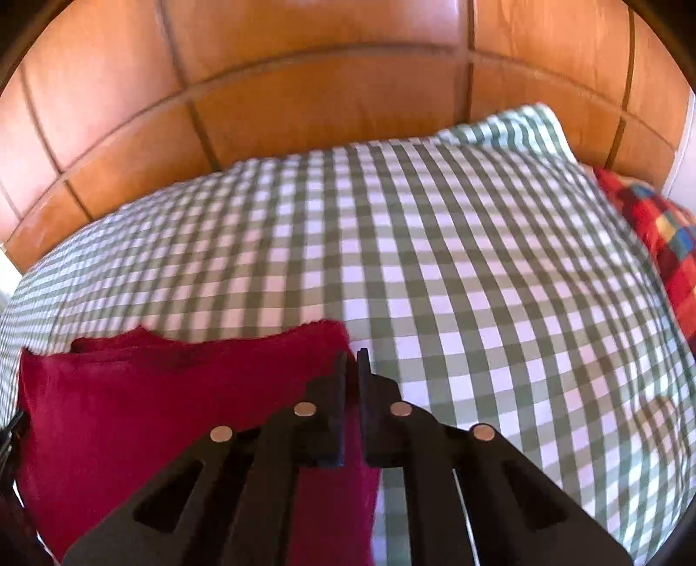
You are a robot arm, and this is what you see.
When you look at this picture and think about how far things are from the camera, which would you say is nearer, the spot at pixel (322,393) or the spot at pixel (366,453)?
The spot at pixel (366,453)
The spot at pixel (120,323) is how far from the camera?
19.3 cm
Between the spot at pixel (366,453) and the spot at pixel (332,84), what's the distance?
38.4 cm
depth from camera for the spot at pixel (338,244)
21.1 cm
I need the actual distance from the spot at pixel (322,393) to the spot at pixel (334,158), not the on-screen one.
27.8 cm
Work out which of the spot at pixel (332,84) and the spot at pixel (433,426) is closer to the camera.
The spot at pixel (433,426)
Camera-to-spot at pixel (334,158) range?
28.9 cm
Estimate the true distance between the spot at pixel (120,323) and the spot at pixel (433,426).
27.5 cm
